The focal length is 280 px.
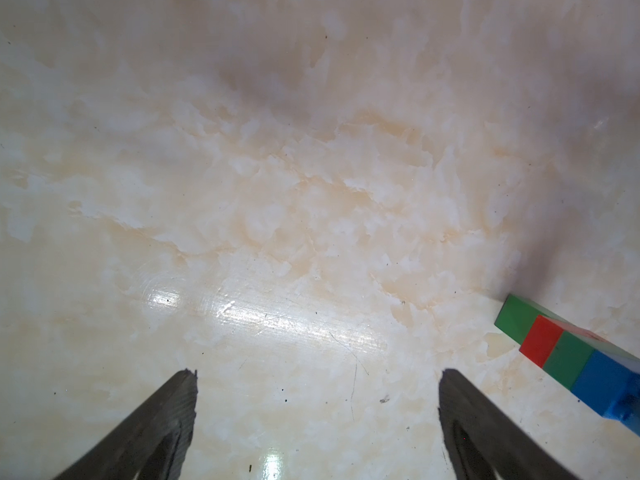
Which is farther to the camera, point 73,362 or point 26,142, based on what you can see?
point 73,362

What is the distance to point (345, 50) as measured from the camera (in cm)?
17.5

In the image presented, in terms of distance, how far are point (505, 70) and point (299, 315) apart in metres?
0.229

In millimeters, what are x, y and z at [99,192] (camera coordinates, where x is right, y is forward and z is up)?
(-132, 160, 27)

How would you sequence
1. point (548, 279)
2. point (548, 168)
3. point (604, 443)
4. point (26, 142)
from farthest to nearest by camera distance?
1. point (604, 443)
2. point (548, 279)
3. point (548, 168)
4. point (26, 142)

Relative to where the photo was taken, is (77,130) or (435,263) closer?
(77,130)

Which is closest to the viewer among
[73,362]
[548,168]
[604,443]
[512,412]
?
[73,362]

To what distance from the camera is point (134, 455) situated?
70mm

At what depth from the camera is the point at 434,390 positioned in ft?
0.870

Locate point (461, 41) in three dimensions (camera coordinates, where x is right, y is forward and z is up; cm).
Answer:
(9.8, 19.2, 12.9)

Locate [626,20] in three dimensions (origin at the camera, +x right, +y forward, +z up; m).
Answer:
(0.242, 0.221, 0.163)

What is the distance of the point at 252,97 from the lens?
168 mm

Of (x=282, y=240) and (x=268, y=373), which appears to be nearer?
(x=282, y=240)

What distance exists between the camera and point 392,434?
26.6 centimetres

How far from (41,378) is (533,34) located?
0.408 meters

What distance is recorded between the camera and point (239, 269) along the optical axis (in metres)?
0.192

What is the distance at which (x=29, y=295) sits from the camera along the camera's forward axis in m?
0.164

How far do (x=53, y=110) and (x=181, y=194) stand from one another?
0.075m

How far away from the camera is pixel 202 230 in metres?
0.180

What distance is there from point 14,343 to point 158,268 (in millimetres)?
96

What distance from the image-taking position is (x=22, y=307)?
0.164m

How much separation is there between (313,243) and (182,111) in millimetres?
114

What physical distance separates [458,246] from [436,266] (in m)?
0.024
